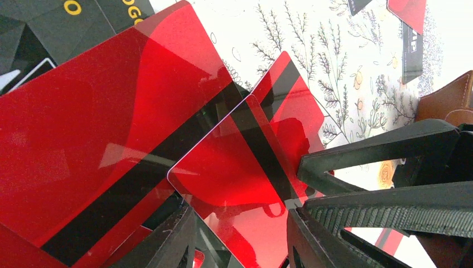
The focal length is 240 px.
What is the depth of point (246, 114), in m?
0.113
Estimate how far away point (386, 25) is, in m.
0.197
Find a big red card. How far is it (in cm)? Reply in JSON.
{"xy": [404, 10], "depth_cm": 21.5}
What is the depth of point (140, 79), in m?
0.082
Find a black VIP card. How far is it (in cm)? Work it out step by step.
Location: (413, 47)
Edge pixels: (412, 29), (412, 79)
Apparent span = 79 − 29 = 50 px
Real span ≈ 4.8 cm
Distance = focal length × real span ÷ apparent span = 240 × 4.8 ÷ 50 = 23.0 cm
